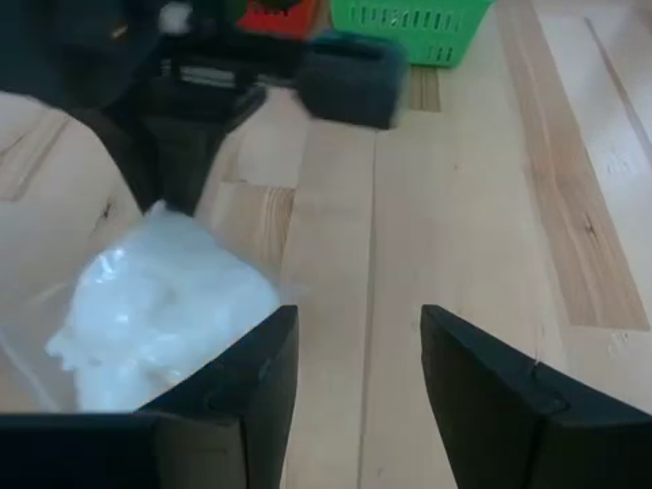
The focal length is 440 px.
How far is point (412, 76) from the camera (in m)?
0.321
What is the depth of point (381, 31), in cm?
30.3
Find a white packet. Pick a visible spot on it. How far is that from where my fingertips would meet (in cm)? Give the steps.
Where the fingertips would meet: pixel (366, 325), depth ~ 11.0 cm
White packet: pixel (170, 298), depth ~ 16.3 cm
Forward = object depth - fingertip depth = 16.3 - 11.0 = 5.3 cm
Right of the fingertips ~ -6.8 cm
Down from the fingertips ~ -0.1 cm
Total distance = sqrt(forward**2 + right**2 + down**2) = sqrt(5.3**2 + (-6.8)**2 + (-0.1)**2) = 8.6 cm
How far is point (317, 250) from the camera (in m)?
0.229
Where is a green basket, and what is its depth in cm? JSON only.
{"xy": [433, 26], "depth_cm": 29.3}
